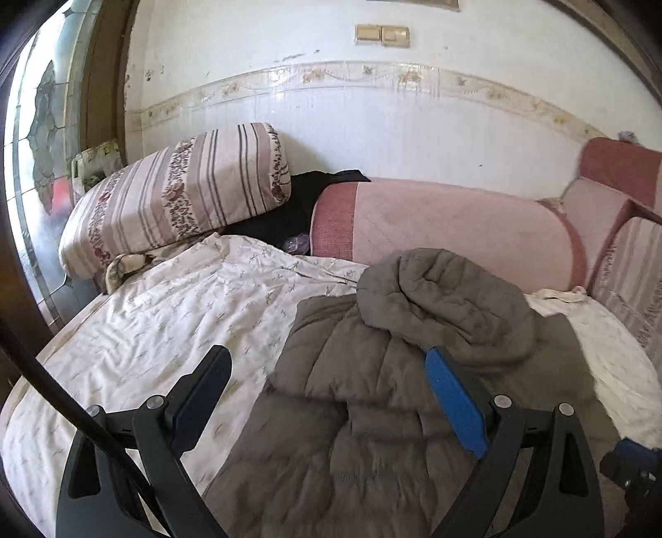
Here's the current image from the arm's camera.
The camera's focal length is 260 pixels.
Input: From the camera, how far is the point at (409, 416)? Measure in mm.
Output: 223mm
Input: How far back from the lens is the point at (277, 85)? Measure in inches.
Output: 26.2in
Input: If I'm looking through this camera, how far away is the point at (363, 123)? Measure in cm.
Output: 69.7cm
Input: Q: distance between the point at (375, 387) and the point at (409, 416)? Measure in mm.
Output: 48mm
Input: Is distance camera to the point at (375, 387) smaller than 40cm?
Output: yes
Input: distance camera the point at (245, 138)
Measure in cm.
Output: 57.2cm
